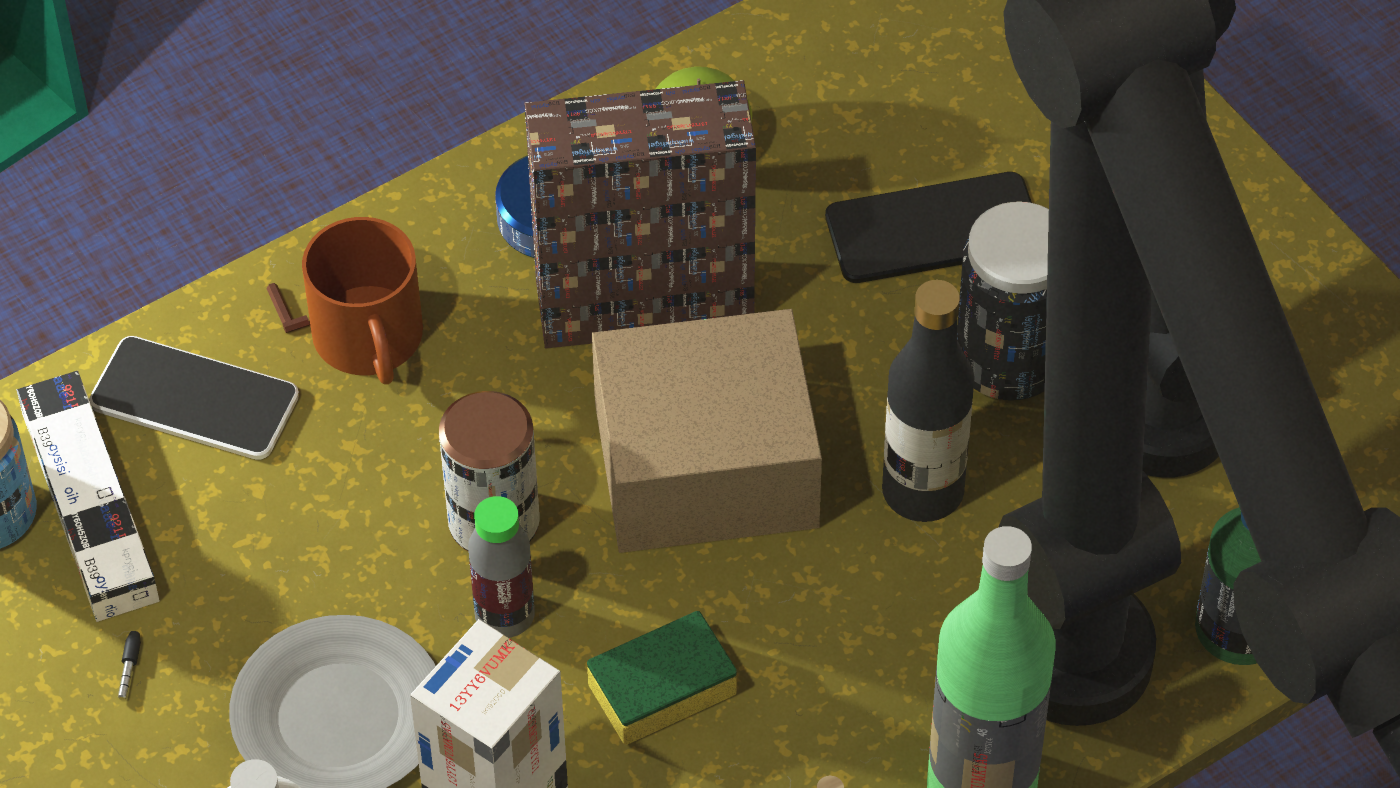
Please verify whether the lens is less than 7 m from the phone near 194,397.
Yes
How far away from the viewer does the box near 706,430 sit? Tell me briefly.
Seen from the camera, the box near 706,430 lies at a depth of 2.76 m.
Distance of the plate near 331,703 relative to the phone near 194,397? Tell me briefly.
As the crow flies, the phone near 194,397 to the plate near 331,703 is 0.28 m.
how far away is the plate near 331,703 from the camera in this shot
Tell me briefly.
The camera is separated from the plate near 331,703 by 2.73 m.
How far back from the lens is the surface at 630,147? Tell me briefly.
The distance from the camera to the surface at 630,147 is 2.75 m.
